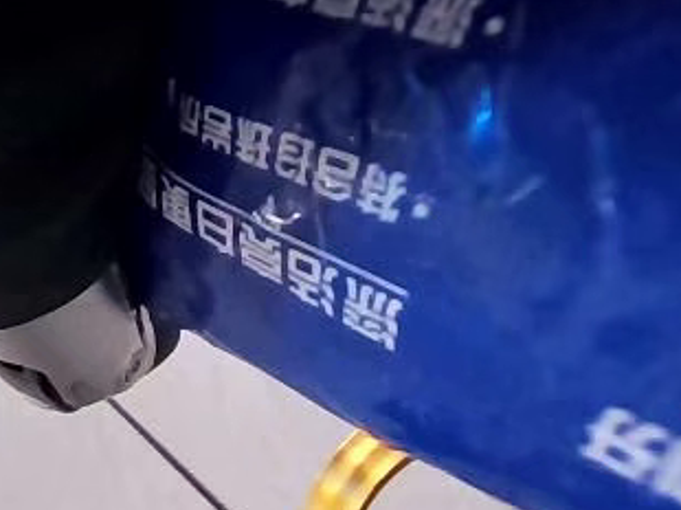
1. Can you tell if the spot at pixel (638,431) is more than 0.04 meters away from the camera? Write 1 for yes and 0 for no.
1
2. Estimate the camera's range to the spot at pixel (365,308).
Roughly 0.063 meters from the viewpoint.
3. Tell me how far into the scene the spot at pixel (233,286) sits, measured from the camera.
0.068 meters from the camera.
